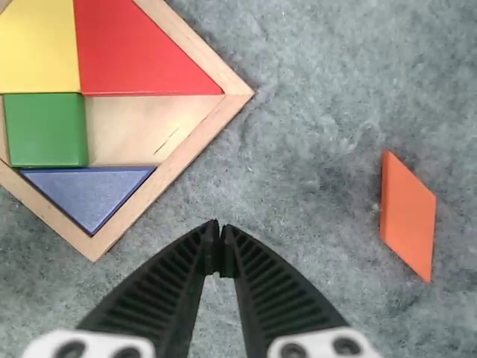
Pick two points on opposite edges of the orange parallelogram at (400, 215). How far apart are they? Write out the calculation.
Real size ≈ 2.7 cm
Opposite edges: (380, 215), (435, 217)
Size in pixels = √((435 - 380)² + (217 - 215)²) = 55 px
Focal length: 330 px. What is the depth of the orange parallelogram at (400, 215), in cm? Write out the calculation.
Depth = focal length · real size / size in pixels = 330 · 2.7 / 55 = 16.2 cm
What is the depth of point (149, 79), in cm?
16.2
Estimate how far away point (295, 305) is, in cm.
9.0
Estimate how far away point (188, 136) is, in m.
0.168
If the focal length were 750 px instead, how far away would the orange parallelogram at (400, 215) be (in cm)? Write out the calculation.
Depth = focal length · real size / size in pixels = 750 · 2.7 / 55 = 36.8 cm
